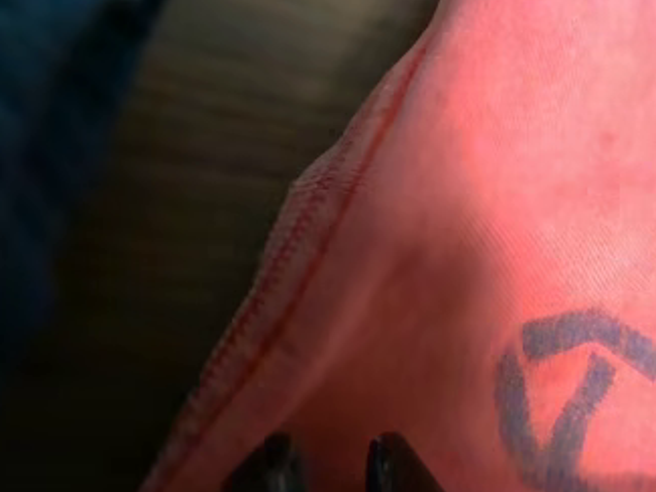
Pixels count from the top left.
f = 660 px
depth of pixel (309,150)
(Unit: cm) Looks like 11.3 cm.
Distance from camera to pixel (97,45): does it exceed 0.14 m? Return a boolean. false
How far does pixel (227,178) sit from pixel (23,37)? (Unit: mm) I'd say 38 mm.
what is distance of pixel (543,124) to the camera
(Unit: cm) Somewhere near 12.5 cm.
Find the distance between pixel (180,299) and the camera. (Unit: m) It's 0.102 m away.
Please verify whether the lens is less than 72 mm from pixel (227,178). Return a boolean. false
